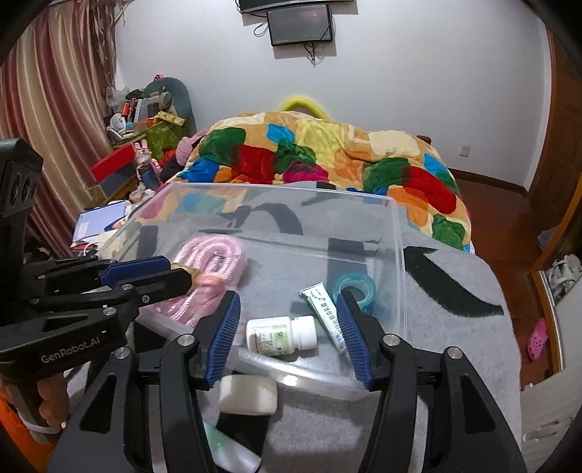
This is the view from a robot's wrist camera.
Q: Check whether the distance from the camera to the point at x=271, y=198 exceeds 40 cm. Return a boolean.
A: false
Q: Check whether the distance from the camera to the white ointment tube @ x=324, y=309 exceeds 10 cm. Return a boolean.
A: true
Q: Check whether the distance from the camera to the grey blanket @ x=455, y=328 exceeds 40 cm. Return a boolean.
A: false
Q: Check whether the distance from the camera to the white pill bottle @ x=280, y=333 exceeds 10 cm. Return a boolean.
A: true
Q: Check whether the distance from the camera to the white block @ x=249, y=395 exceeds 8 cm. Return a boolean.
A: true
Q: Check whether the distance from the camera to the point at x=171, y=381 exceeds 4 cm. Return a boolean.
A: true
